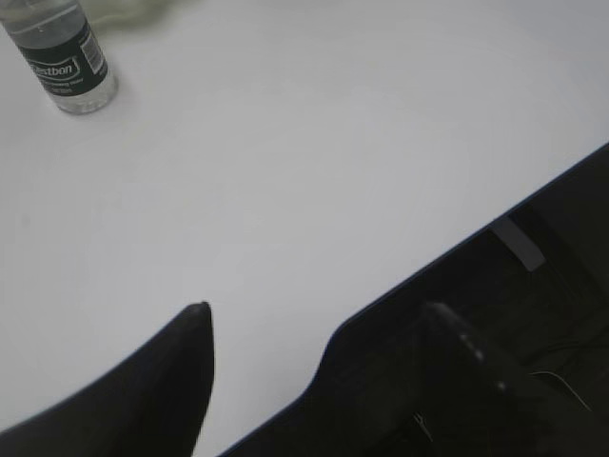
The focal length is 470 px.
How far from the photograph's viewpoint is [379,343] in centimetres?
106.9

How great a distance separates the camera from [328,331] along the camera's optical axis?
33.3 centimetres

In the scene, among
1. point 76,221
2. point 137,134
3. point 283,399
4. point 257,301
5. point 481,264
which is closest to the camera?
point 283,399

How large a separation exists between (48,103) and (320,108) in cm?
25.3

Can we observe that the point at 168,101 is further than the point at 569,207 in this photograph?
No

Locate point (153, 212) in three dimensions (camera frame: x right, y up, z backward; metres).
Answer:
(-0.122, -0.002, -0.380)

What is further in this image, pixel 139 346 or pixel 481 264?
pixel 481 264

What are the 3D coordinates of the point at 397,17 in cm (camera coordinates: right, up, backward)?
(10.0, 20.7, -50.6)

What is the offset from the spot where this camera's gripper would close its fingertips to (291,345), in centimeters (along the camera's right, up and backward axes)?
(-1.1, -6.3, -20.8)

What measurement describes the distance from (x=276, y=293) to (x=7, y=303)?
0.194m

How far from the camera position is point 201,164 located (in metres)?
0.406

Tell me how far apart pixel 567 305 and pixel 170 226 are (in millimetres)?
1066

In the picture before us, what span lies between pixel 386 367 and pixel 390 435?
13.6cm

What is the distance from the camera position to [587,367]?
1039 millimetres

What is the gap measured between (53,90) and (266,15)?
0.749ft

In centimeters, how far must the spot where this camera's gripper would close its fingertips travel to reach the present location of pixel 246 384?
21.6

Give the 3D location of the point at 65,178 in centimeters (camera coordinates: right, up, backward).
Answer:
(-20.1, 2.7, -39.7)

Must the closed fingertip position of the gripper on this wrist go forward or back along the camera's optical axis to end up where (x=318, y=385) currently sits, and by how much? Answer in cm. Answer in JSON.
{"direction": "forward", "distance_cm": 20.0}

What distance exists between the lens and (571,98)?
0.449 metres

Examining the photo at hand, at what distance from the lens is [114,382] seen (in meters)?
0.081

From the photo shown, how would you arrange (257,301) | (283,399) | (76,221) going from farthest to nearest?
(76,221)
(257,301)
(283,399)

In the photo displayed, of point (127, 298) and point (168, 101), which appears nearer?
point (127, 298)

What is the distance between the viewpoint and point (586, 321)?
1098 millimetres

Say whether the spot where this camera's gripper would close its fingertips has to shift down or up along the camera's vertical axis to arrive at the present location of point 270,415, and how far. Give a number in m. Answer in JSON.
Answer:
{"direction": "down", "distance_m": 0.101}

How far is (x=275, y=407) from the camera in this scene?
0.308 metres

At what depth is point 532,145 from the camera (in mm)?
420

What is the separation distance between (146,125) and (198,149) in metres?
0.057
